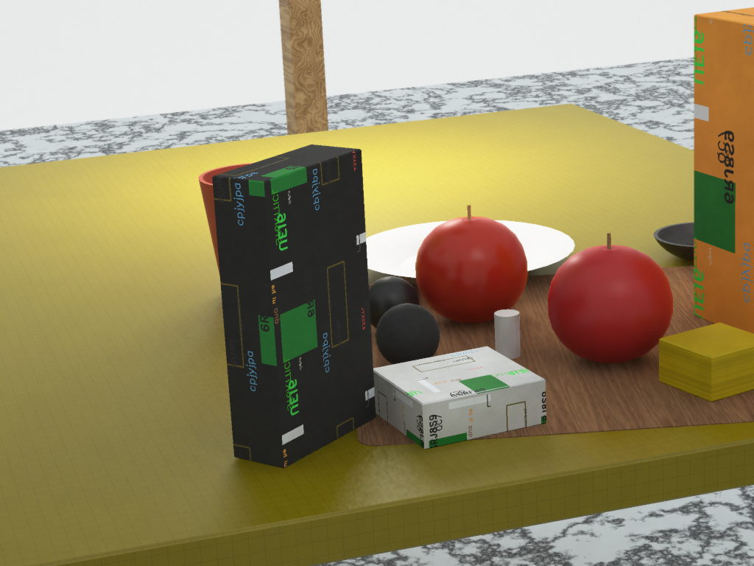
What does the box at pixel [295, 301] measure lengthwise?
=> About 176 mm
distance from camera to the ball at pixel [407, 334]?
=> About 1136 mm
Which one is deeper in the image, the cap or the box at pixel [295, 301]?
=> The cap
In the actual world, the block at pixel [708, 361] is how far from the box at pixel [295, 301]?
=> About 261 mm
